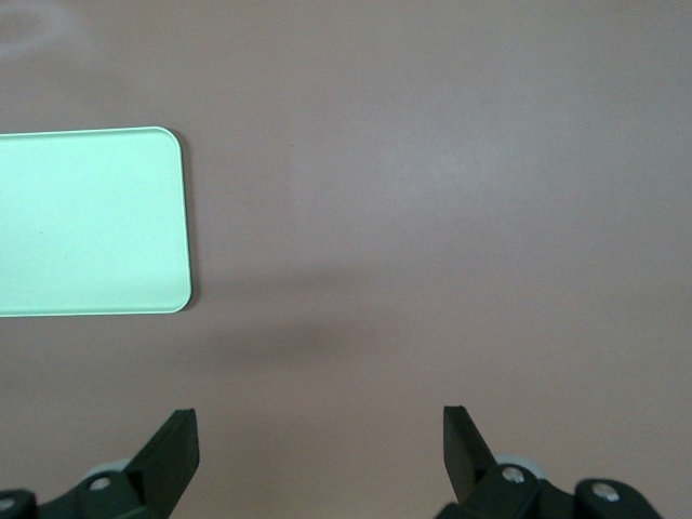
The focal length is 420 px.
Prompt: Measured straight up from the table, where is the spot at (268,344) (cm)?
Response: It's 0.0 cm up.

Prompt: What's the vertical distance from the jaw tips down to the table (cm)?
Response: The drop is 43.8 cm.

